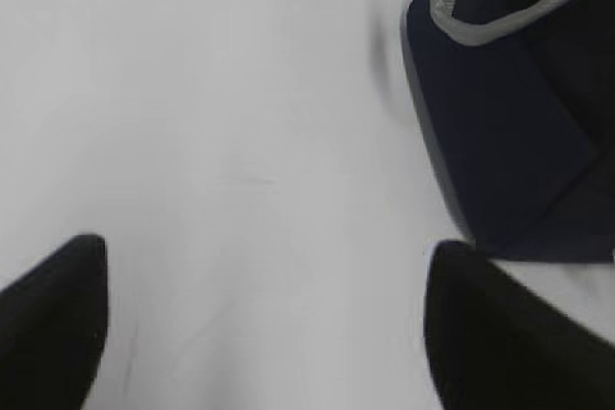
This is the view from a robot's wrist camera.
**Please tell me the depth of the lunch bag at (542, 104) as seen from the camera. Reply in plain English.**
About 13.4 in.

**Tell me whether the lunch bag at (542, 104) sits left of the fingers.**
No

